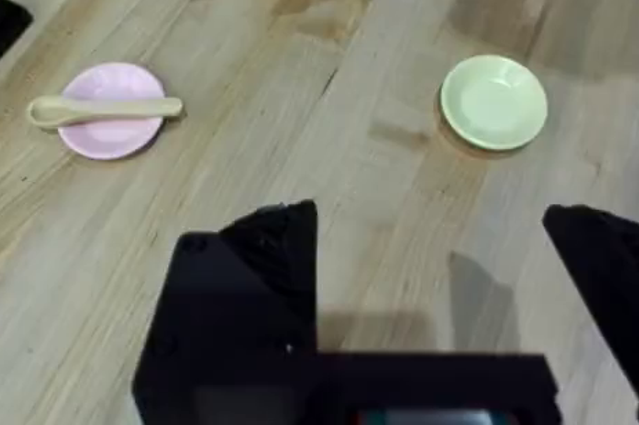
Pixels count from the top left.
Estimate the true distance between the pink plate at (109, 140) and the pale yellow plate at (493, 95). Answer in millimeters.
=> 289 mm
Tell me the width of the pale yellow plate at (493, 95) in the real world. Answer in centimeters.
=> 8 cm
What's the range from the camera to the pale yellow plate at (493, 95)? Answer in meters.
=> 0.39 m
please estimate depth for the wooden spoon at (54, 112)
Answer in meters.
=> 0.36 m
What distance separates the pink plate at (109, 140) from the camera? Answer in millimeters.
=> 367 mm
